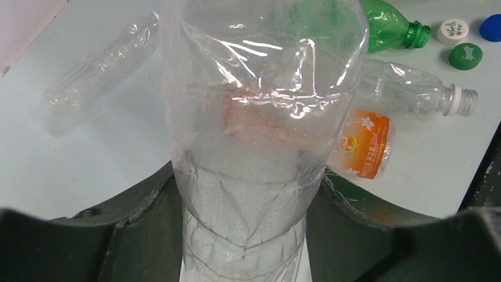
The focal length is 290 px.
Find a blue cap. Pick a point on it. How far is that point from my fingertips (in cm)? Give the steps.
Where the fingertips would meet: pixel (248, 154), depth ≈ 14.9 cm
Blue cap: pixel (498, 26), depth ≈ 32.4 cm
Ahead = object depth − fingertip depth = 32.4 − 14.9 = 17.5 cm
Right of the fingertips ≈ 27.9 cm
Down from the fingertips ≈ -12.3 cm
Distance = √(ahead² + right² + down²) = √(17.5² + 27.9² + (-12.3)²) = 35.2 cm
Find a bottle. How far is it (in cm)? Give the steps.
Location: (399, 90)
Opposite edges: (411, 115), (422, 70)
Apparent size = √((422 − 411)² + (115 − 70)²) = 46 px
Physical size ≈ 4.8 cm
Depth = focal length × physical size ÷ apparent size = 290 × 4.8 ÷ 46 = 30.3 cm
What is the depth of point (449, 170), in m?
0.295
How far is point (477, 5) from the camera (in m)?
0.349
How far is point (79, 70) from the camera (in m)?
0.417
